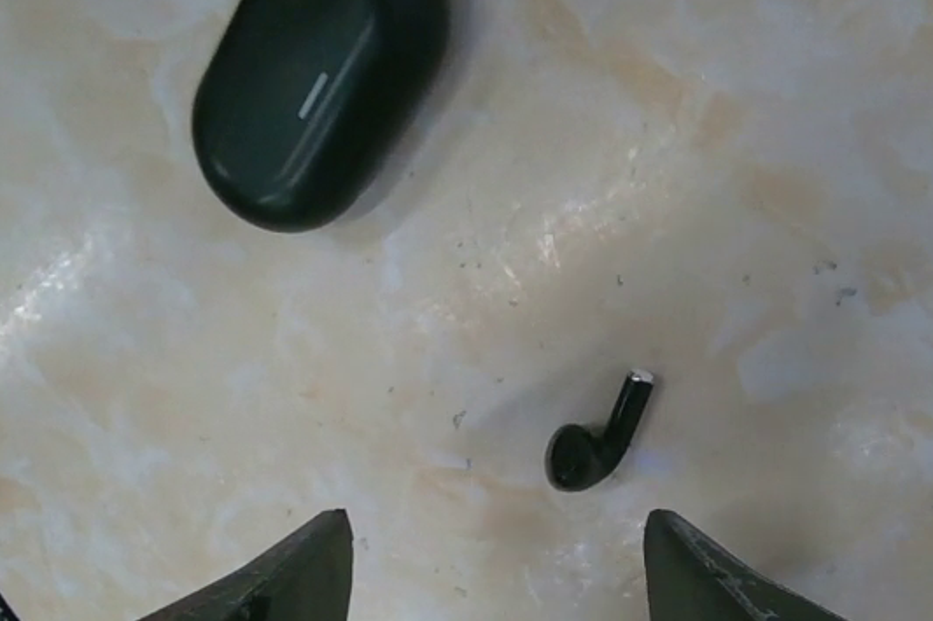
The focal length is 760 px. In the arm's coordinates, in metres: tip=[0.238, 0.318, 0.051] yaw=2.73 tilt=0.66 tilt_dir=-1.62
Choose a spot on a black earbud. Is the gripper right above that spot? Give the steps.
Black earbud: pixel (582, 457)
Going straight down, the gripper lands at: (537, 471)
Error right in the image ≈ 0.012 m
Error up in the image ≈ 0.007 m
Image right, in the arm's axes = (cos(yaw), sin(yaw)) = (cos(2.73), sin(2.73)) = (-0.916, 0.400)
Image up, in the arm's axes = (-sin(yaw), cos(yaw)) = (-0.400, -0.916)
Move = error right · image right + error up · image up = 0.012 · (-0.916, 0.400) + 0.007 · (-0.400, -0.916) = (-0.014, -0.002) m
Target = tip + move = (0.238, 0.318) + (-0.014, -0.002) = (0.224, 0.316) m
Distance to move = √((-0.014)² + (-0.002)²) = 0.014 m
Lined up (within 0.02 m)? 0.014 < 0.02, so yes
